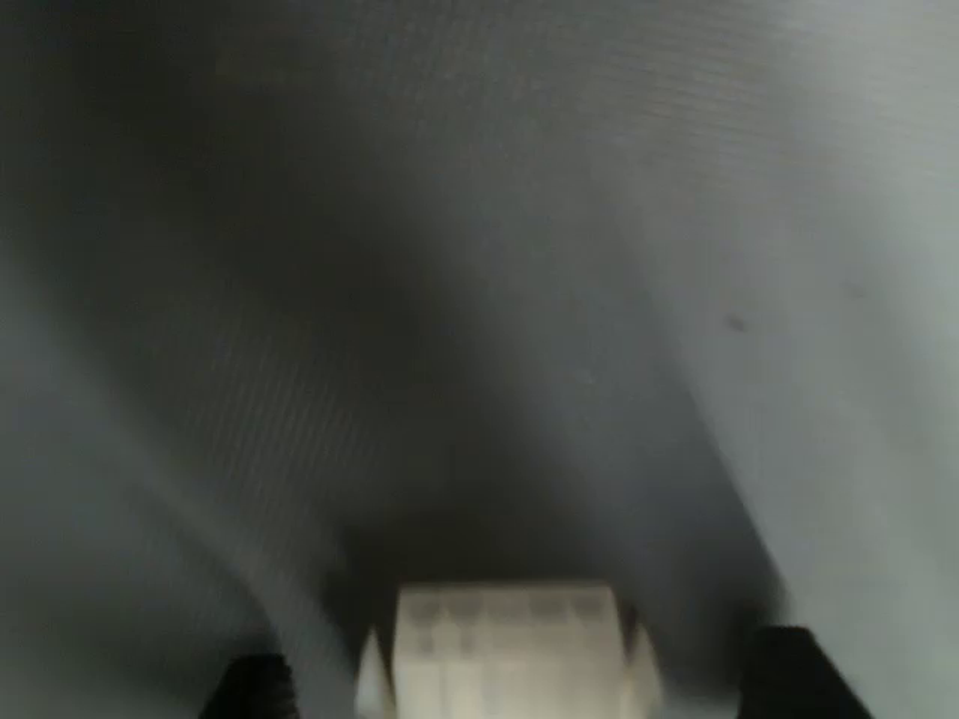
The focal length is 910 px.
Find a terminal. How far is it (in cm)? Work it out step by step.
Pixel: (507, 653)
Edges: (364, 650), (654, 650)
Size in the image = 654 - 364 = 290 px
True size ~ 3.1 cm
Depth = focal length * true size / size in the image = 910 * 3.1 / 290 = 9.7 cm
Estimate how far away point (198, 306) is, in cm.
8.4
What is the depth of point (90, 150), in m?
0.076
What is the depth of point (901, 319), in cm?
8.6
